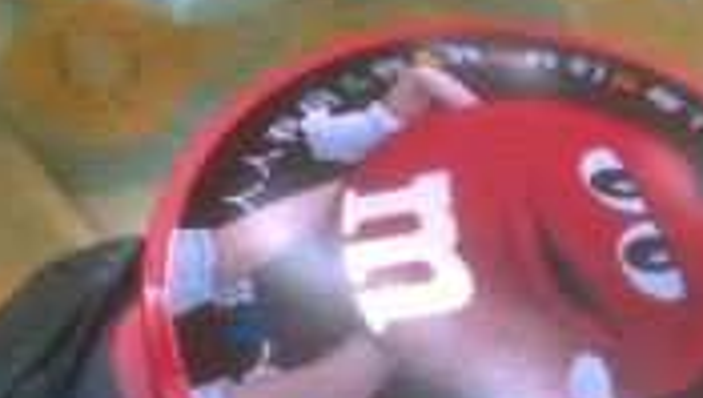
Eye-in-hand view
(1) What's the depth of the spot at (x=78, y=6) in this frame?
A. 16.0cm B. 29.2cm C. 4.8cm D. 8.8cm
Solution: A. 16.0cm
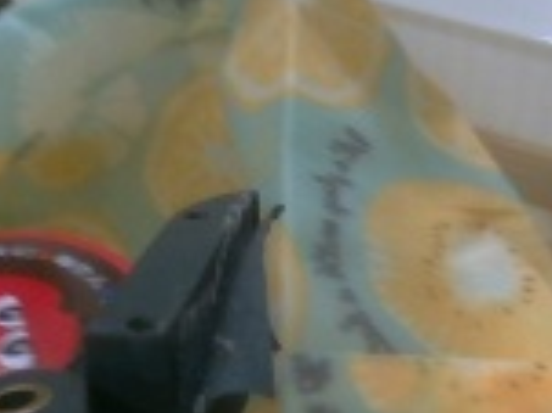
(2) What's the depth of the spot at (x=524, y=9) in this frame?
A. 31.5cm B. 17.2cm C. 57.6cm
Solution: A. 31.5cm
